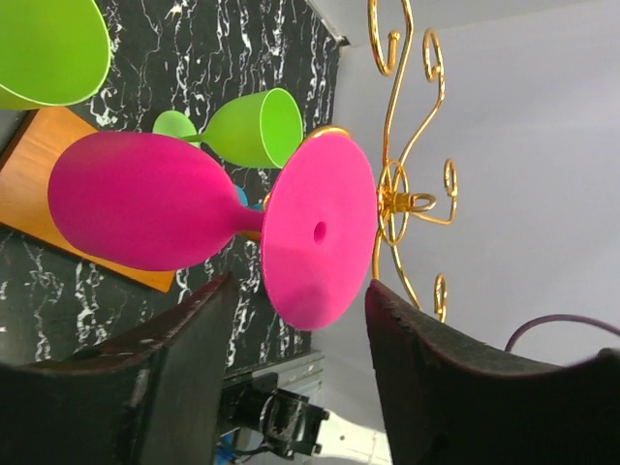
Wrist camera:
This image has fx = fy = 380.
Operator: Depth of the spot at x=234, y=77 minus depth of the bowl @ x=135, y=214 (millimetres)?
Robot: 405 mm
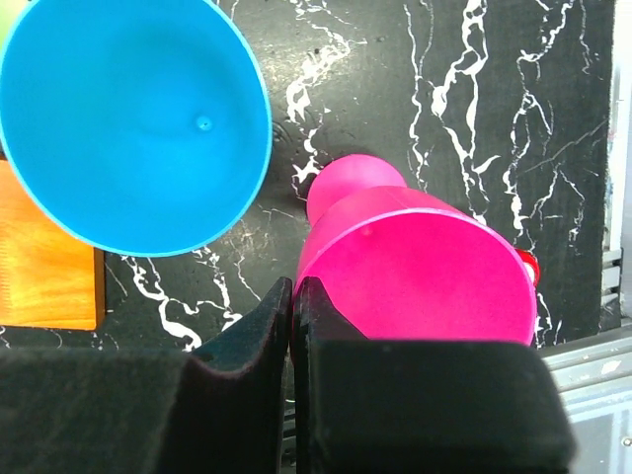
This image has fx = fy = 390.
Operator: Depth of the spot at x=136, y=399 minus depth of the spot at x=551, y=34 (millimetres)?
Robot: -254 mm
